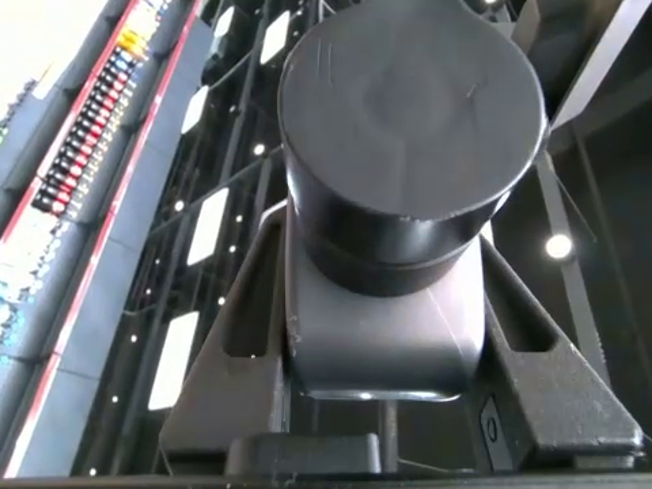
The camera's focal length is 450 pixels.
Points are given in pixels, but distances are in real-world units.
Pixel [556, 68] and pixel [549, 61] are 5 millimeters apart.
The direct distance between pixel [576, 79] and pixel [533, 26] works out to 35 millimeters.
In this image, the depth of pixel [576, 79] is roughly 223 millimeters.
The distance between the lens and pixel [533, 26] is 222 millimeters.
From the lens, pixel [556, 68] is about 223 millimeters away.
